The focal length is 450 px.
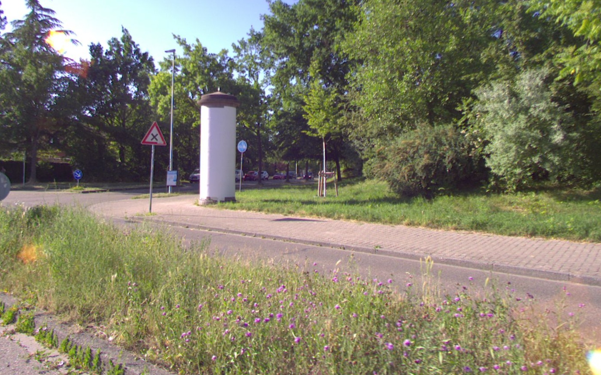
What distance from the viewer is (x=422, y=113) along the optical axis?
20900 mm

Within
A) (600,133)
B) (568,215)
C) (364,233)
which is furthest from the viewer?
(600,133)

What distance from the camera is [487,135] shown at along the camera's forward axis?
14.8m

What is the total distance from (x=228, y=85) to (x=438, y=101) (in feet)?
42.6

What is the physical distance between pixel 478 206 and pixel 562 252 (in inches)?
171

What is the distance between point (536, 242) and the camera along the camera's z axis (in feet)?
31.4

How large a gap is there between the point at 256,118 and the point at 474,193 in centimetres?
2108

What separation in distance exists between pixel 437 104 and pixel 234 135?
31.1 feet

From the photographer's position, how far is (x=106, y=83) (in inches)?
1628

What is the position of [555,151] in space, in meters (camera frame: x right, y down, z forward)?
(6.47, -0.93, 12.24)

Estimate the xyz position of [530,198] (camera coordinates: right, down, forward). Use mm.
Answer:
(6254, 264, 13153)

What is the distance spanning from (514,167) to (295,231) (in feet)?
20.1

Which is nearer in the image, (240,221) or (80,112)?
(240,221)

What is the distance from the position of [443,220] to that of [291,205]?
5100 mm

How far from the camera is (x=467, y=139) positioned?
15.5 metres

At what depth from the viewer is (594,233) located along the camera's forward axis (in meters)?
9.91

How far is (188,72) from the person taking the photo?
26825 mm

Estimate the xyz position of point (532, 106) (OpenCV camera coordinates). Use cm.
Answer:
(607, -210, 1251)

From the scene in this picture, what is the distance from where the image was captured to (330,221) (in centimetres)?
1265

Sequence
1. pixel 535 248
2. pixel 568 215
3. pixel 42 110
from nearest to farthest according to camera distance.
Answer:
pixel 535 248 < pixel 568 215 < pixel 42 110

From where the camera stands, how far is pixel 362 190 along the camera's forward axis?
19.7 meters

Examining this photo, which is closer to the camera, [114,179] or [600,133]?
[600,133]

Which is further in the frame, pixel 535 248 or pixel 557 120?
pixel 557 120
